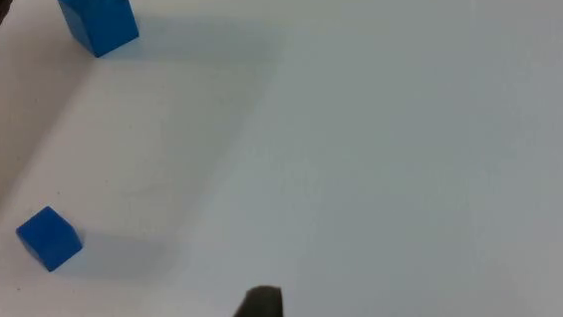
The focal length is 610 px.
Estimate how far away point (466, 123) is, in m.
0.538
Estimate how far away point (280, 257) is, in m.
0.448
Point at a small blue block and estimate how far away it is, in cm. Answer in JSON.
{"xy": [50, 239], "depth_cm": 43.0}
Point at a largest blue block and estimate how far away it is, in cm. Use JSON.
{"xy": [97, 13], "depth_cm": 57.0}
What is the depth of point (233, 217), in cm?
47.3
